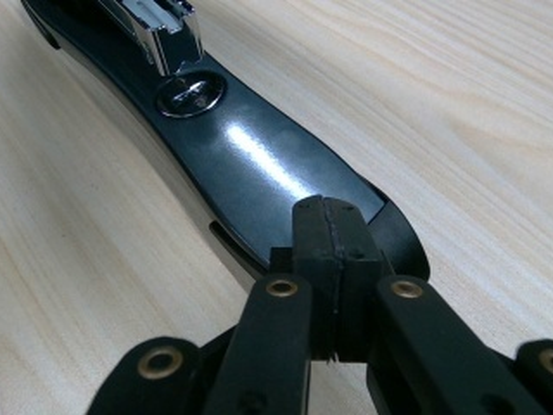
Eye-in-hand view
<question>Guess how far the round metal rivet at (192, 94) is from the lens. Reply in plain English.</question>
<answer>Maybe 0.144 m.</answer>
<question>Range to the chrome staple channel at (156, 30)? Reply in plain English.</question>
<answer>Approximately 0.122 m.</answer>
<question>What's the range from the camera to point (457, 170)? Reply in plain English.</question>
<answer>Maybe 0.145 m.</answer>
<question>How far into the scene is point (132, 153), counting from the camera? Reply in plain English.</question>
<answer>I'd estimate 0.153 m.</answer>
